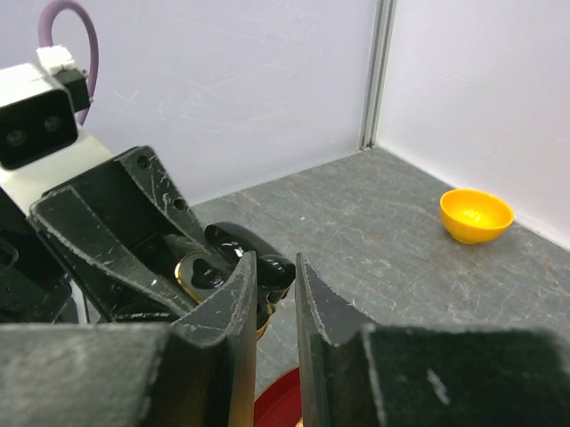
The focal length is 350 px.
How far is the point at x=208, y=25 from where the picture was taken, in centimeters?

61.0 centimeters

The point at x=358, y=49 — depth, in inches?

31.2 inches

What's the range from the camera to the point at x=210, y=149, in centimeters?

73.2 centimeters

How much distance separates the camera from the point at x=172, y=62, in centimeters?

61.0 centimeters

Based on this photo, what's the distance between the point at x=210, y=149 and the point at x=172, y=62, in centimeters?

18.4 centimeters

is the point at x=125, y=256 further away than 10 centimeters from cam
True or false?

true

